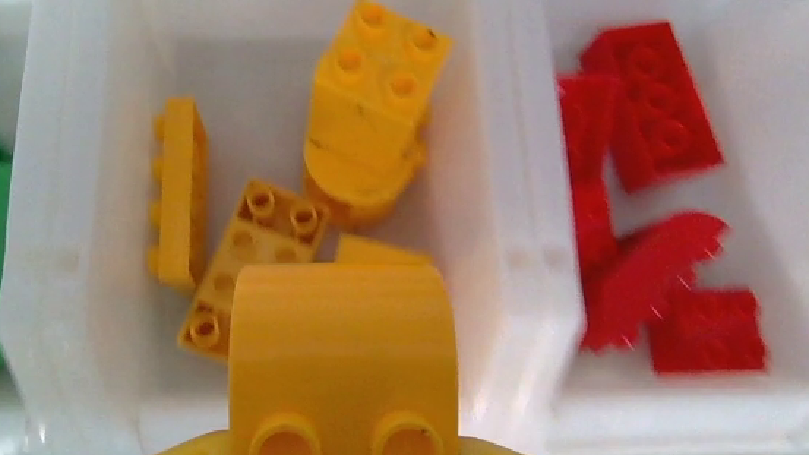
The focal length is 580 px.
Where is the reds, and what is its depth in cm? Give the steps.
Location: (650, 106)
Edges: (620, 28), (674, 177)
Apparent size = √((674 − 620)² + (177 − 28)²) = 158 px
Actual size ≈ 6.3 cm
Depth = focal length × actual size ÷ apparent size = 580 × 6.3 ÷ 158 = 23.1 cm
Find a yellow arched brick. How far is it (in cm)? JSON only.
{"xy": [338, 356], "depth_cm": 8.0}
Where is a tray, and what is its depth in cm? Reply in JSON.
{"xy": [525, 268], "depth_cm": 14.6}
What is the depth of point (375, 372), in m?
0.080
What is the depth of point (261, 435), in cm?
7.7
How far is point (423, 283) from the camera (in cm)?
8.9
